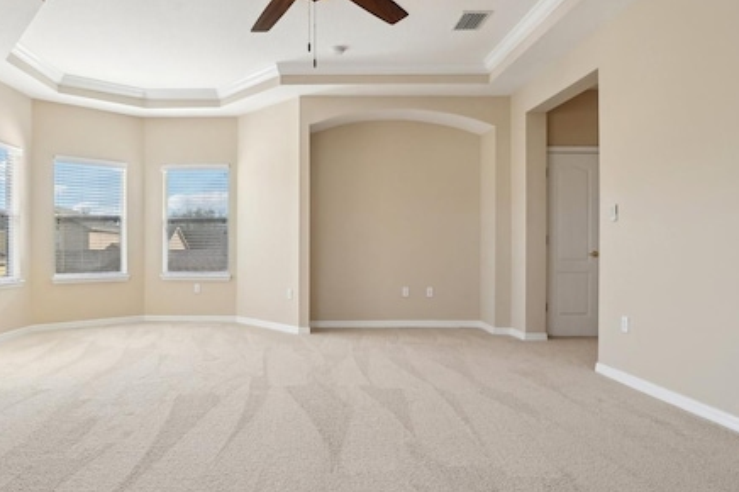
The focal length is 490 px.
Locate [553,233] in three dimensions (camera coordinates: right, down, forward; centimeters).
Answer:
(209, -15, 613)

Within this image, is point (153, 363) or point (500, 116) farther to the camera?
point (500, 116)

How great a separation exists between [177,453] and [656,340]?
3.26 m

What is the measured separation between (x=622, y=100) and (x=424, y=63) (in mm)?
2118

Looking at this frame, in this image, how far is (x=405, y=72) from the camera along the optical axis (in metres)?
5.62

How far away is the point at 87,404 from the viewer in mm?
2969

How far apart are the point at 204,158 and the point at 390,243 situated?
279cm

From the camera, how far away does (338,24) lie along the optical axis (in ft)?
14.4

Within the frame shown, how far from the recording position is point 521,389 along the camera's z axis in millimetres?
3743

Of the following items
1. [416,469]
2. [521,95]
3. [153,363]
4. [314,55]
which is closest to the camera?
[416,469]

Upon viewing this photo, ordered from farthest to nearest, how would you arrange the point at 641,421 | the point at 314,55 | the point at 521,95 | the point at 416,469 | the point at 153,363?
1. the point at 521,95
2. the point at 314,55
3. the point at 153,363
4. the point at 641,421
5. the point at 416,469

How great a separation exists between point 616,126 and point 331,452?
3417 millimetres

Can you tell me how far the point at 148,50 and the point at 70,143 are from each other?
198cm

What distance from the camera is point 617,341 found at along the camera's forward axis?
13.7ft

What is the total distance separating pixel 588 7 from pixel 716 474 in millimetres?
3190

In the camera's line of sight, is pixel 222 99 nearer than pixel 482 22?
No

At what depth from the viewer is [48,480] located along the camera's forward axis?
1967 mm

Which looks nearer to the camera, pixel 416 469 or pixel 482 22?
pixel 416 469

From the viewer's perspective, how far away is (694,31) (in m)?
3.44

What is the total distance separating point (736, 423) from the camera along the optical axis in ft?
10.1

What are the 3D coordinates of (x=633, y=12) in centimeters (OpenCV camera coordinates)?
(191, -172, 399)

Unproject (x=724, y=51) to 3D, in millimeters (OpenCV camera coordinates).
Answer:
(2037, -1132, 3222)

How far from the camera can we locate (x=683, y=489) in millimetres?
2297
